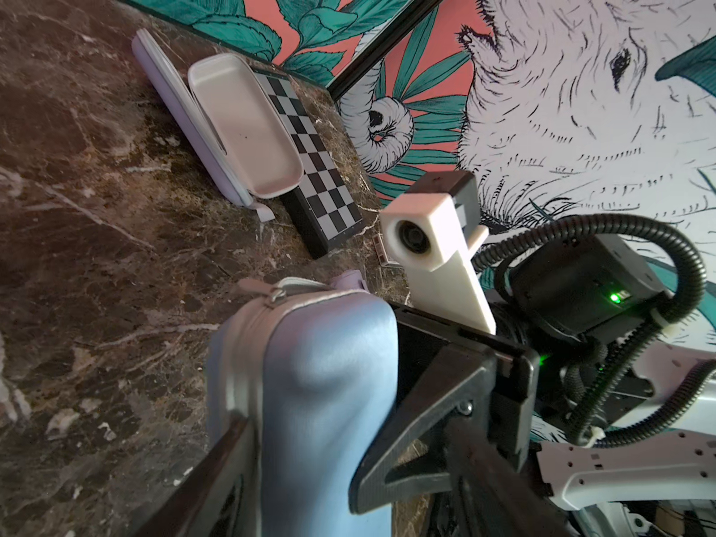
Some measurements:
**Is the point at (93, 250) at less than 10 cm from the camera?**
Nope

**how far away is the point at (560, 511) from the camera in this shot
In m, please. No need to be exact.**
0.39

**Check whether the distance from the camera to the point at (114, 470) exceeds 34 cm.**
Nope

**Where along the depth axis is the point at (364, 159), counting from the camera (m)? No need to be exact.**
0.80

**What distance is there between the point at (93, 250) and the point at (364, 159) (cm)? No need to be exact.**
66

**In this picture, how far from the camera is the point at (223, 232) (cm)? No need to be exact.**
33

